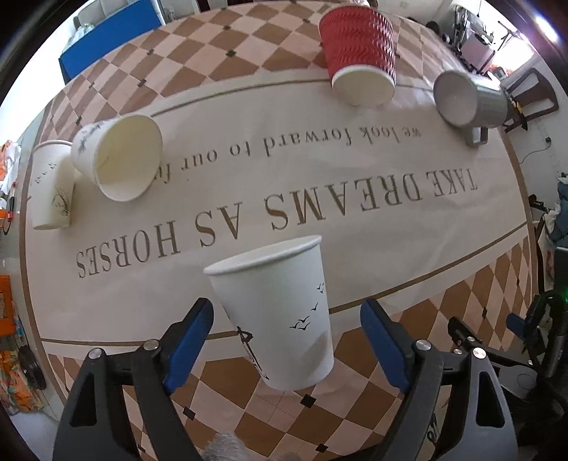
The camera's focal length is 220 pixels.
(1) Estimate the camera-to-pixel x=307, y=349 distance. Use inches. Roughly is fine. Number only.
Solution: 4
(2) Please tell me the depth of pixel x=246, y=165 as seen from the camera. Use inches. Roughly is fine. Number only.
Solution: 7
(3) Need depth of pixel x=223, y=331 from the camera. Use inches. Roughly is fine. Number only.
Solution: 6
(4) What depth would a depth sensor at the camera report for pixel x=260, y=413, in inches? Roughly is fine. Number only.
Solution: 6
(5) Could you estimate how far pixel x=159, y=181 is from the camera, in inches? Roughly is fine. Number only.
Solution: 7
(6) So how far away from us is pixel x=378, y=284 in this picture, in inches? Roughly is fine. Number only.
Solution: 7
